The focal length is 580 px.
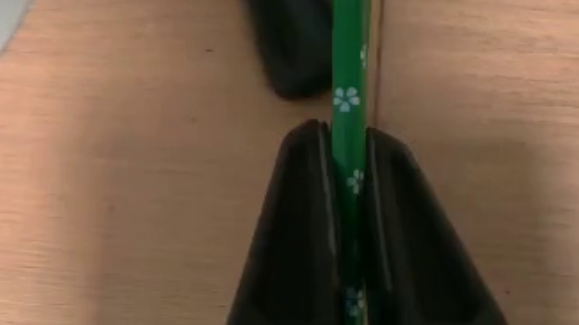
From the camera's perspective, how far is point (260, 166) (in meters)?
0.140

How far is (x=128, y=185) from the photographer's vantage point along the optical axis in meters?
0.139

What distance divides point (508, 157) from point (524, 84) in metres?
0.020

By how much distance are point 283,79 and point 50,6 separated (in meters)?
0.063

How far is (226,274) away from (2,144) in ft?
0.206

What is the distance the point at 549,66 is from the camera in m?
0.145

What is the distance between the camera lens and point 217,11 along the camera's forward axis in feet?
0.485

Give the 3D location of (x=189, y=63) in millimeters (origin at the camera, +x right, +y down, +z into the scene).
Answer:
(-25, -25, 145)

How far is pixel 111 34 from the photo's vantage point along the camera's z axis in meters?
0.147

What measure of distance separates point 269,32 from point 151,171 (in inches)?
1.71

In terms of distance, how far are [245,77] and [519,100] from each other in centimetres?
6.8

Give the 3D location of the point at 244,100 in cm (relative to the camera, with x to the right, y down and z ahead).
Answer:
(-1.1, -1.5, 14.3)

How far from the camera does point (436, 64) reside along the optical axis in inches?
5.72

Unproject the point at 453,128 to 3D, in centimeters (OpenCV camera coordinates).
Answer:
(4.0, -0.8, 14.1)

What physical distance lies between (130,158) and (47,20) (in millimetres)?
43

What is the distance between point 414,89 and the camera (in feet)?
0.471

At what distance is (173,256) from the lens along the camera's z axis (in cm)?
13.6

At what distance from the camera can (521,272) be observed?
13.4cm
